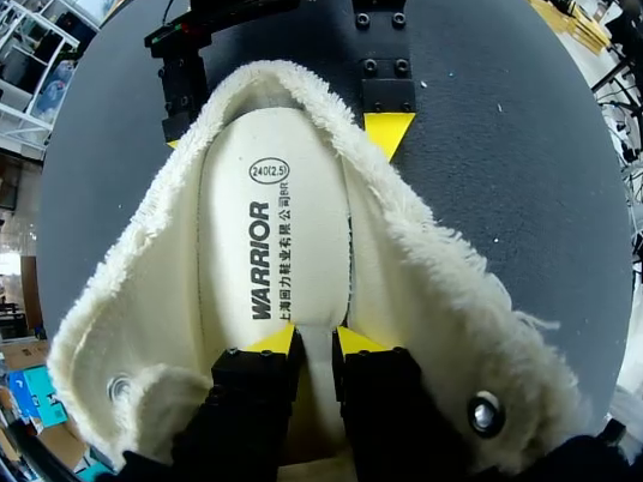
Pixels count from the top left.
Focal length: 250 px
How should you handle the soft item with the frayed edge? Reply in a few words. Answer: Grip gently, avoid snagging loose fibres
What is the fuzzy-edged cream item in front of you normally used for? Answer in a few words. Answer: Wearing on a foot
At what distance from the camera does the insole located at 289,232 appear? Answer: 0.106 metres.
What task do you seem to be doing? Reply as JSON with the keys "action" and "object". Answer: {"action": "handling with grippers", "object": "shoe"}
